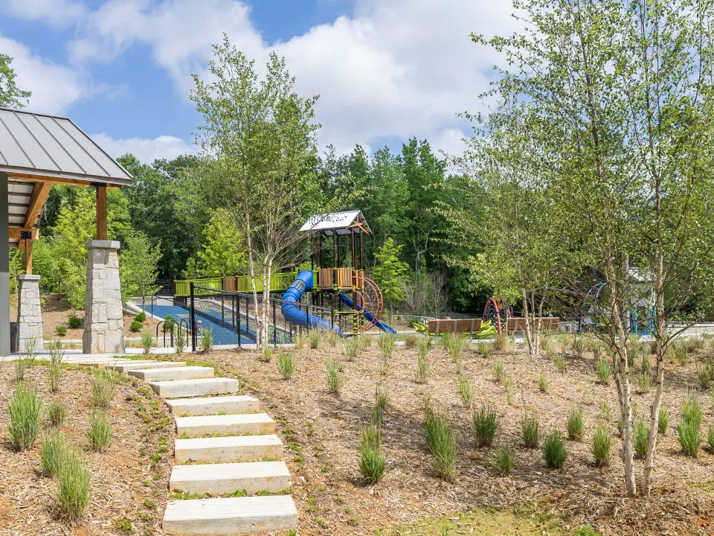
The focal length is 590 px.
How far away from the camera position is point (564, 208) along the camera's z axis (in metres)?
5.12

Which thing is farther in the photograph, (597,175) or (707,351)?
(707,351)

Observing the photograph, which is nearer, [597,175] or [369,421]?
[597,175]

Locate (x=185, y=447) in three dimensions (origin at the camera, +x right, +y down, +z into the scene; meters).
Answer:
(-1.42, 1.49, 4.86)

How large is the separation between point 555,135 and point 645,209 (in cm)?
100

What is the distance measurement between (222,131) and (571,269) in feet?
23.8

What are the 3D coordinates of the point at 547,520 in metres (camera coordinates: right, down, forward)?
(1.46, 1.94, 4.50)

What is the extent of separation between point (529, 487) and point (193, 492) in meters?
2.80

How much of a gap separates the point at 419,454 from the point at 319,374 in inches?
101

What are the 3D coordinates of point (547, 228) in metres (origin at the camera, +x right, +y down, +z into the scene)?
(1.82, -0.37, 5.60)

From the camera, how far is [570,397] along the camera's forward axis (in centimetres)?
813

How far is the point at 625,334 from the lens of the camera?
16.8ft

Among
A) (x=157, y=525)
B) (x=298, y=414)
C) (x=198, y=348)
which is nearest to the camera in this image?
(x=157, y=525)

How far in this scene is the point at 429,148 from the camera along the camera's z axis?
4379cm

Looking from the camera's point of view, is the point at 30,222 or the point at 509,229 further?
the point at 30,222

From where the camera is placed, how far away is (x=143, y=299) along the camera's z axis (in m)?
25.5

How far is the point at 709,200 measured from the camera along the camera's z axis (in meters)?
4.78

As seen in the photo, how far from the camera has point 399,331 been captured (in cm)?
2452

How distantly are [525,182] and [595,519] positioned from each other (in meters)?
7.05

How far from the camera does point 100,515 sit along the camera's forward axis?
3.80 meters

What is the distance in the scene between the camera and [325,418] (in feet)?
20.1

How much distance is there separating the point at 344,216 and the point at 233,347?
46.9ft

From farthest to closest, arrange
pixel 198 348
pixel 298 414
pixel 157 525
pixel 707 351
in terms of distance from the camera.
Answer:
pixel 707 351 > pixel 198 348 > pixel 298 414 > pixel 157 525
